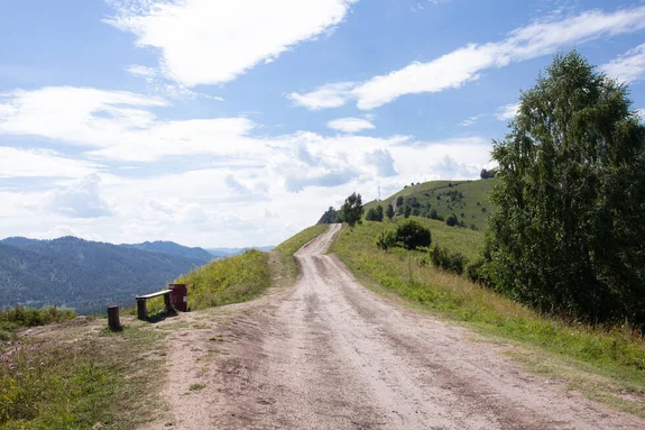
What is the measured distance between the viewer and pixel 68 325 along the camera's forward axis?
13949 millimetres

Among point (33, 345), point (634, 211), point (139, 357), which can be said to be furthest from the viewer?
point (634, 211)

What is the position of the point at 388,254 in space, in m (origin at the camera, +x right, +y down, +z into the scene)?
(7.50, 4.47, 47.14)

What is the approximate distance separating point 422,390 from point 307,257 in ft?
112

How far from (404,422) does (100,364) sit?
6376 mm

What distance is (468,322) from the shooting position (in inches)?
582

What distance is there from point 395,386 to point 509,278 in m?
21.4

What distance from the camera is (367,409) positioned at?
6.98 m

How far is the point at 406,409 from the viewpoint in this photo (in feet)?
22.9

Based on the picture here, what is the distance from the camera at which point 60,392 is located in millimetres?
7229

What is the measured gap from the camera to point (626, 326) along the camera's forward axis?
42.0ft

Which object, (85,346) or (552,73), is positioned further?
(552,73)

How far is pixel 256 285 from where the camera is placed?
24577 mm

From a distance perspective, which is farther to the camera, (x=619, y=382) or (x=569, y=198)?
(x=569, y=198)

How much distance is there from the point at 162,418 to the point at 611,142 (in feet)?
84.9

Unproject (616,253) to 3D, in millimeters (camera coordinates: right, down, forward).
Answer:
(16025, 2090, 22579)

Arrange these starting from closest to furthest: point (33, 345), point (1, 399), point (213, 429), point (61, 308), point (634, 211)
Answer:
point (213, 429) → point (1, 399) → point (33, 345) → point (61, 308) → point (634, 211)

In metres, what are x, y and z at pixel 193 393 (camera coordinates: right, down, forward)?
(-2.13, 2.95, 6.91)

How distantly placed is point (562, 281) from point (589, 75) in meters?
12.4

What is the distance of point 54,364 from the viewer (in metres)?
8.93

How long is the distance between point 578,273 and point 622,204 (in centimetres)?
437

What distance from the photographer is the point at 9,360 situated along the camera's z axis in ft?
30.4

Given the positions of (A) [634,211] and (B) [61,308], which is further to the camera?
(A) [634,211]
